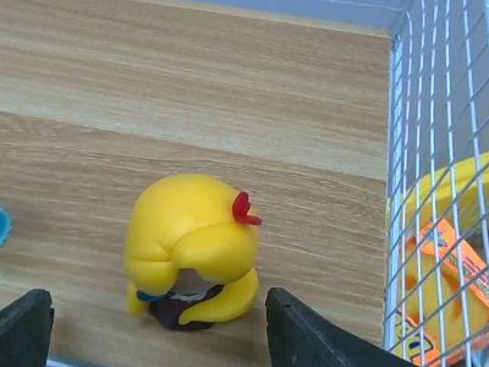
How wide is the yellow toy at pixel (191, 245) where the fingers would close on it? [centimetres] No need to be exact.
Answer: Somewhere near 3 centimetres.
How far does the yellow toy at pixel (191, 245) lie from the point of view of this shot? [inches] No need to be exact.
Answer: Its depth is about 4 inches.
